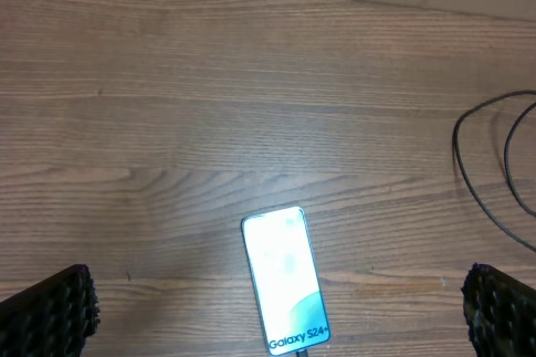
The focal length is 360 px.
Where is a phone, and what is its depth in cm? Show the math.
Location: (275, 231)
Edge pixels: (254, 287), (316, 274)
Apparent span = sqrt((316 - 254)^2 + (287 - 274)^2) = 63 px
True span: about 7.6 cm
Distance = focal length * true span / apparent span = 360 * 7.6 / 63 = 43.4 cm
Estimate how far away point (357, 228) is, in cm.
45.4
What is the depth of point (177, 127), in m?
0.438
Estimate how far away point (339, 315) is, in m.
0.430
